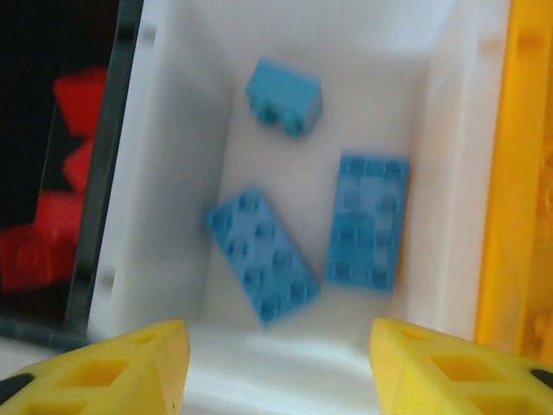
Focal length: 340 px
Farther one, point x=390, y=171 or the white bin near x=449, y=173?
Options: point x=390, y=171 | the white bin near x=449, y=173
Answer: point x=390, y=171
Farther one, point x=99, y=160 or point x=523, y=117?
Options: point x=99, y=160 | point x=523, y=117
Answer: point x=99, y=160
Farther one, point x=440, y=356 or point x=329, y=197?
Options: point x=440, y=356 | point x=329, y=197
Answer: point x=329, y=197
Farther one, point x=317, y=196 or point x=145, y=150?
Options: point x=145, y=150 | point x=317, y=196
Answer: point x=317, y=196
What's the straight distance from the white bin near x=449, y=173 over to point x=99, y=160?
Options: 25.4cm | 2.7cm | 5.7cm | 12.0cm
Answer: 12.0cm
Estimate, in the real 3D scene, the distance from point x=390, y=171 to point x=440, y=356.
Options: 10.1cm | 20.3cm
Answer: 10.1cm
